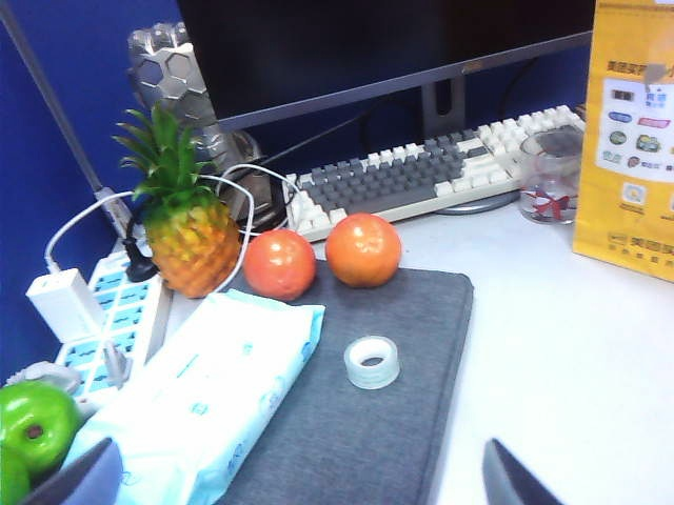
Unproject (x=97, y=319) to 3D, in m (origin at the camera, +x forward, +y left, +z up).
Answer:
(0.520, 0.269, -0.071)

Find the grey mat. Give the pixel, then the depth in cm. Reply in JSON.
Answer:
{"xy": [369, 422], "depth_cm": 37.6}

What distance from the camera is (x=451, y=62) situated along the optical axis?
57.2 cm

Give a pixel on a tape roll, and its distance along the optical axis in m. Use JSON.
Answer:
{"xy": [371, 361], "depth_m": 0.418}

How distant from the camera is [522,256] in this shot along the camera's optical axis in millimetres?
546

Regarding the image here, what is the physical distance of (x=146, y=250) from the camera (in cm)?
62.9

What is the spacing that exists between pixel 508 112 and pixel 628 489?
0.580m

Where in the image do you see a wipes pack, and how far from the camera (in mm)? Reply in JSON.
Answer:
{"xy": [212, 380], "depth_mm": 386}

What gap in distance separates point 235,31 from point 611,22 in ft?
1.170

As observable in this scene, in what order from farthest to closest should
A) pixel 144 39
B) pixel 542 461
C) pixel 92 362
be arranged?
pixel 144 39 → pixel 92 362 → pixel 542 461

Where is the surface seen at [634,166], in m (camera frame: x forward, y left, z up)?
(0.434, -0.261, 0.079)

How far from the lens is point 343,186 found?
0.664 metres

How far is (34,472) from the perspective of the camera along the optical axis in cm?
35.7

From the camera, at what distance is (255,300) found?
0.475 metres

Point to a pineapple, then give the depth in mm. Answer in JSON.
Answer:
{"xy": [191, 237], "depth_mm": 530}

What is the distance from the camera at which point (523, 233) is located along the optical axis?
579 millimetres

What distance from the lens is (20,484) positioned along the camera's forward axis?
0.334 meters

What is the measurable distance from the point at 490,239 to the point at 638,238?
15.7 cm

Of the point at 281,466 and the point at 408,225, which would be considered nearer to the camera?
the point at 281,466

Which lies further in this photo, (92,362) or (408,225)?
(408,225)

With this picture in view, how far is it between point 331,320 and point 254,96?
273 mm
